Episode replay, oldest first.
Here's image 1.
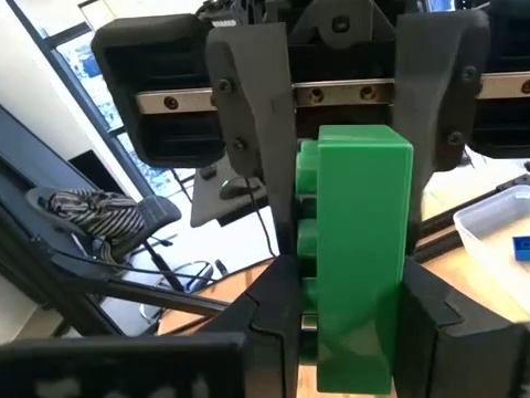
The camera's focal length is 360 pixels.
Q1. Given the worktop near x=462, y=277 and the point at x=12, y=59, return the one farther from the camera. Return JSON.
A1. {"answer": "point at x=12, y=59"}

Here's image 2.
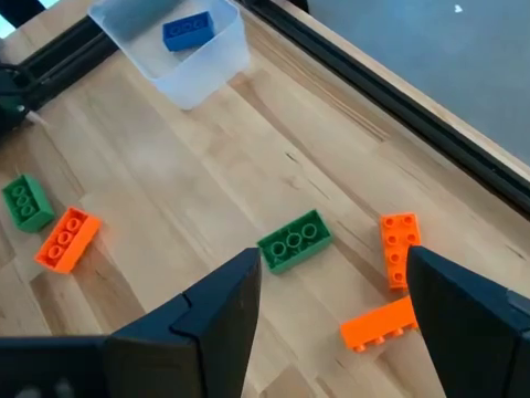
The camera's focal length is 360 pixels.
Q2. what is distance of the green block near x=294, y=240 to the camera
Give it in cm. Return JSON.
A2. {"answer_cm": 33.2}

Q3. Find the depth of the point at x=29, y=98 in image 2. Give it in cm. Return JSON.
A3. {"answer_cm": 50.6}

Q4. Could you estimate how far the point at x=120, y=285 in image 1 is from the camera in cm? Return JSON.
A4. {"answer_cm": 52.5}

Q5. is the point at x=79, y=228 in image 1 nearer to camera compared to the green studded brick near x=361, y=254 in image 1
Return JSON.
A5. {"answer": false}

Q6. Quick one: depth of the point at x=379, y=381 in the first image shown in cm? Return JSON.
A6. {"answer_cm": 8.6}

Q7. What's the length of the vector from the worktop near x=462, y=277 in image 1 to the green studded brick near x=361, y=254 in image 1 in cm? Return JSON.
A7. {"answer_cm": 50.9}

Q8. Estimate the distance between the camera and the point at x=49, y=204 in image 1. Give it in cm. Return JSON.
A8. {"answer_cm": 153.6}

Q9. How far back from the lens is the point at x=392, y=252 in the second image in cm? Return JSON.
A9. {"answer_cm": 29.8}

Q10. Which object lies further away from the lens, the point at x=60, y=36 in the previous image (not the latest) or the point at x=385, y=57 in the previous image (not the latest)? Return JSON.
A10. {"answer": "point at x=60, y=36 in the previous image (not the latest)"}

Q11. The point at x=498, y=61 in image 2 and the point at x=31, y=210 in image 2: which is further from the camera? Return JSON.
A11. {"answer": "point at x=498, y=61 in image 2"}

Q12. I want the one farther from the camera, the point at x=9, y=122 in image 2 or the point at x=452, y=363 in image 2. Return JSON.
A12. {"answer": "point at x=9, y=122 in image 2"}

